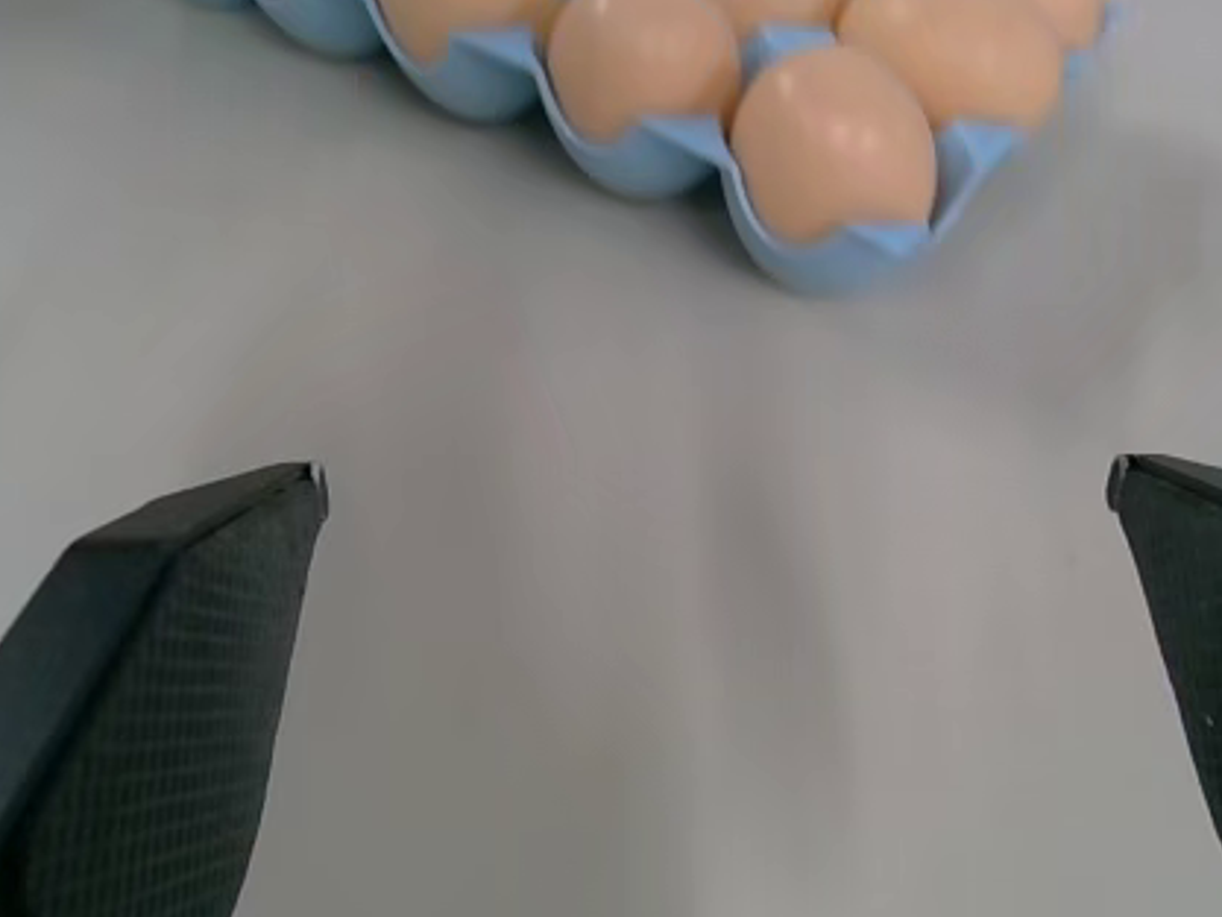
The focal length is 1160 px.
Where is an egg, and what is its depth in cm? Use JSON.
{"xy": [836, 150], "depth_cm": 22.7}
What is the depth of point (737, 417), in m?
0.225
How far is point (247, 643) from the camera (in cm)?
8.4
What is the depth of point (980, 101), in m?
0.256
